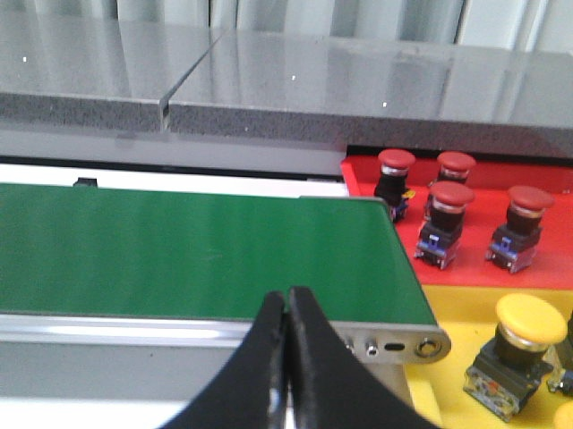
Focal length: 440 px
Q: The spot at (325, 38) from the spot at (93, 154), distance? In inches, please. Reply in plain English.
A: The distance separating the spot at (325, 38) and the spot at (93, 154) is roughly 25.7 in.
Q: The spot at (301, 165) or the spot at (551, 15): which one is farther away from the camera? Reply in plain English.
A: Of the spot at (301, 165) and the spot at (551, 15), the one with the larger depth is the spot at (551, 15).
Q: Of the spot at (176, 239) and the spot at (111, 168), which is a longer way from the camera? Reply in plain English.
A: Comparing the spot at (176, 239) with the spot at (111, 168), the object at greater depth is the spot at (111, 168).
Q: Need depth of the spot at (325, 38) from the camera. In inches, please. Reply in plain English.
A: Along the camera's viewing axis, the spot at (325, 38) is 40.0 in out.
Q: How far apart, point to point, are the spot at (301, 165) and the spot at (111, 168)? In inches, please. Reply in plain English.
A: Measured point to point, the spot at (301, 165) and the spot at (111, 168) are 9.5 in apart.
